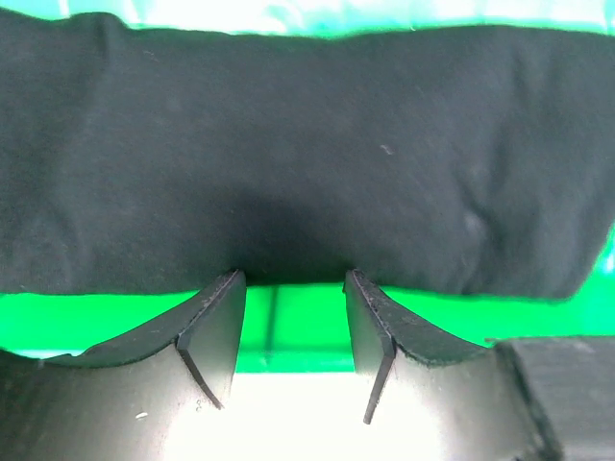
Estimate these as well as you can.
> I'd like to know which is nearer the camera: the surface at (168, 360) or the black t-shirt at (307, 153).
the surface at (168, 360)
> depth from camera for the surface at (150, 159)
14.4 centimetres
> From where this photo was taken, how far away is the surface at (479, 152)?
14.9 centimetres
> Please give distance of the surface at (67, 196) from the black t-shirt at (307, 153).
9.5 centimetres
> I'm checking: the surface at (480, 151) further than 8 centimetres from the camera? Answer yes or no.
yes
